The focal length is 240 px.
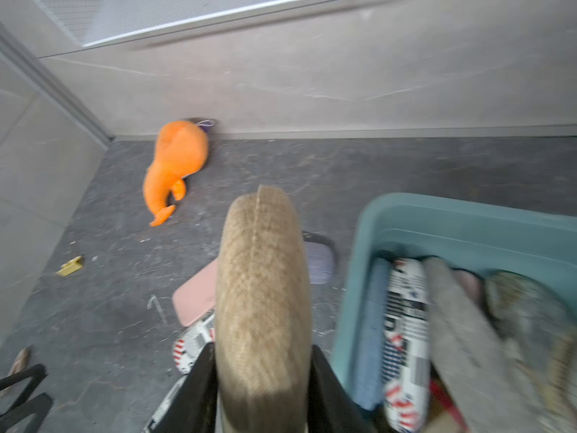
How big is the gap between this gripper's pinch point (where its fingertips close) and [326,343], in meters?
0.316

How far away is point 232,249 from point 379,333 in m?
0.255

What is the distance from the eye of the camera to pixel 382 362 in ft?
0.864

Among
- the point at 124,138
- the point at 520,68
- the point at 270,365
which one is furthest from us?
the point at 124,138

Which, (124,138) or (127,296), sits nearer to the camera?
(127,296)

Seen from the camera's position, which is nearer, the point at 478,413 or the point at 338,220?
the point at 478,413

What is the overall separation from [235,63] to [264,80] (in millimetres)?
62

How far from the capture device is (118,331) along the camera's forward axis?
437mm

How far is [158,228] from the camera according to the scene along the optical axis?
52.2cm

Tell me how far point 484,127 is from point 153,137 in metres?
0.769

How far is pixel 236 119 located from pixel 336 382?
1.927ft

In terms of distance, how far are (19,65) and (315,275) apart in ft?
2.642

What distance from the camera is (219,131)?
2.001ft

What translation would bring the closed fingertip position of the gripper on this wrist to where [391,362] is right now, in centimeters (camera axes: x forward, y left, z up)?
(15.8, -11.1, -8.5)

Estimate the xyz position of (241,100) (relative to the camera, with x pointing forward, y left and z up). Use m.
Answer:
(0.528, 0.106, 0.238)

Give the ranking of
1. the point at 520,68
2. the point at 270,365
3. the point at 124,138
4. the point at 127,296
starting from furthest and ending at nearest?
the point at 124,138, the point at 127,296, the point at 520,68, the point at 270,365

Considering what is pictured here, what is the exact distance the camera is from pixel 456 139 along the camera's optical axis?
18.93 inches

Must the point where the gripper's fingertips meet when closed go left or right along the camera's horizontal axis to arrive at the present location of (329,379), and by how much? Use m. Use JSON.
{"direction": "right", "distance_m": 0.021}

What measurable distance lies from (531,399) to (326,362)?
246 mm

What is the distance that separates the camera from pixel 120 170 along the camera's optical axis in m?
0.630

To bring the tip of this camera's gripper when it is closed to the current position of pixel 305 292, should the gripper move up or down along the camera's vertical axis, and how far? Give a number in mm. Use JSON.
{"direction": "up", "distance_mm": 27}

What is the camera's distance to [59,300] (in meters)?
0.493

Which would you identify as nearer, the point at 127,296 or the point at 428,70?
the point at 428,70

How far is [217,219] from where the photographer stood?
0.502m

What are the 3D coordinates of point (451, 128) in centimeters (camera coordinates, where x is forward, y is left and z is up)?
(49.4, -30.5, 15.5)

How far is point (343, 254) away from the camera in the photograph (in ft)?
1.400

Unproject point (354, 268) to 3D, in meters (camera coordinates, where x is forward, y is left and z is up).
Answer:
(0.243, -0.062, -0.047)
